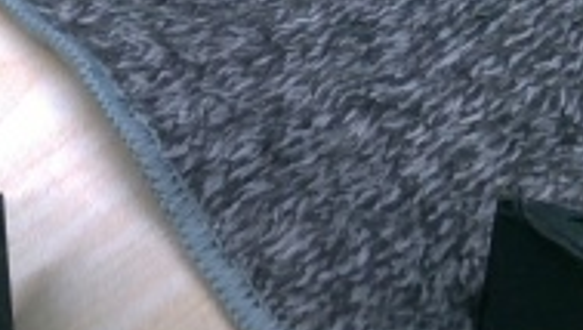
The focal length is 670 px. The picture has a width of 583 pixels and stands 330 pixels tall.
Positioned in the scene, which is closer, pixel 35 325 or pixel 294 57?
pixel 35 325

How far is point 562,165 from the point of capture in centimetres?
10.7

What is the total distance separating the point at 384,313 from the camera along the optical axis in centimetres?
9.4

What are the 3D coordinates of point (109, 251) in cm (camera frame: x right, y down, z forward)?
(-3.0, 1.4, 10.7)

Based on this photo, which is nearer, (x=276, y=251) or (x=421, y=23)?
(x=276, y=251)

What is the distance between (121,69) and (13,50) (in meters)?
0.022

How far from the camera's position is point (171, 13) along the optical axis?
0.126 m

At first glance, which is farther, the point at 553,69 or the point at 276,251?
the point at 553,69

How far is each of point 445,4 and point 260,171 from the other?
0.165 ft

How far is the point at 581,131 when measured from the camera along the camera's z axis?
4.32 inches

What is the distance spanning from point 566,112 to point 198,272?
6.2cm

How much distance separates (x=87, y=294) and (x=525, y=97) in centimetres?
7.9

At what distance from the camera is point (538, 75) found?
0.129 m

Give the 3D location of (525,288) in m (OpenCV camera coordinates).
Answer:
(0.028, 0.015, 0.086)

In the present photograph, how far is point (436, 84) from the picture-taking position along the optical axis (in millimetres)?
126

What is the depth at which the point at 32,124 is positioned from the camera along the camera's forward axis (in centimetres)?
11.5

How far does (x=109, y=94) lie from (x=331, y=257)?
0.048 meters

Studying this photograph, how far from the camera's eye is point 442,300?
9.6 centimetres

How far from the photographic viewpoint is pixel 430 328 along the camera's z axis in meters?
0.094

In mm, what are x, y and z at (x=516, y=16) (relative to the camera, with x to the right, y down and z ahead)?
(41, -27, 135)

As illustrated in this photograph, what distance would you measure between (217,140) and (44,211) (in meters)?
0.032
